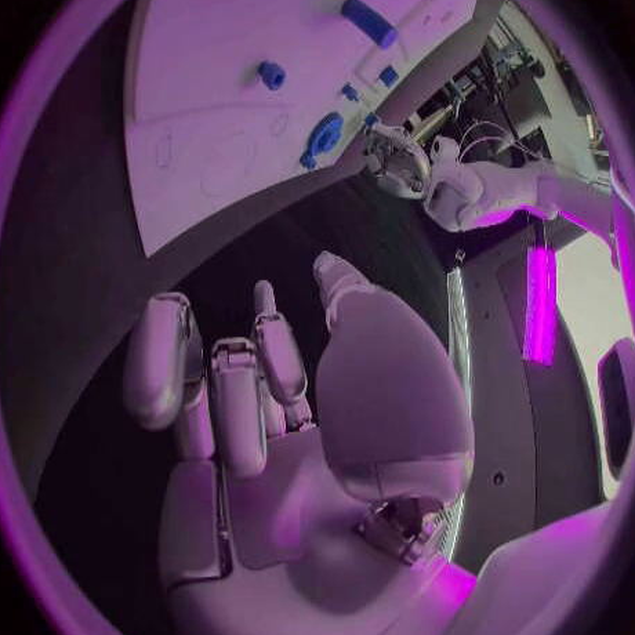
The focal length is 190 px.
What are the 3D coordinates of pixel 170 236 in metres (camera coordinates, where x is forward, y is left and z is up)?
(0.144, 0.146, 0.065)

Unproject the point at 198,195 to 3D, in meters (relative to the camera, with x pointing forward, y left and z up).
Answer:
(0.139, 0.112, 0.092)

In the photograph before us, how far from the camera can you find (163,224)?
12.4 cm

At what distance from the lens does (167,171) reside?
92mm

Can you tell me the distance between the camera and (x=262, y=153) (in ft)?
0.560

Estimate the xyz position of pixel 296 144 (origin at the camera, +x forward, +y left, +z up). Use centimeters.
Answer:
(20.3, 2.8, 18.2)

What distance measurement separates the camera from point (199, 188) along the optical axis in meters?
0.134

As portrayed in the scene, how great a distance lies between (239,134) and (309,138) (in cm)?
12.8

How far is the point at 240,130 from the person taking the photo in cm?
11.9

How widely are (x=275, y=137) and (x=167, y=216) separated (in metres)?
0.126

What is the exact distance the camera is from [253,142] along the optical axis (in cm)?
14.5

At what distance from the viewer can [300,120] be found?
0.546 ft

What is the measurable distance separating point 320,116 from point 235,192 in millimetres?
134

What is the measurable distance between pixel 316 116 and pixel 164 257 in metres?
0.225

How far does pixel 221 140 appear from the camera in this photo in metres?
0.112

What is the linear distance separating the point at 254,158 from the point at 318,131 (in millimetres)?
96

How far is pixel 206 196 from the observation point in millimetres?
150

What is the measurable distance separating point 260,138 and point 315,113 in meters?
0.081
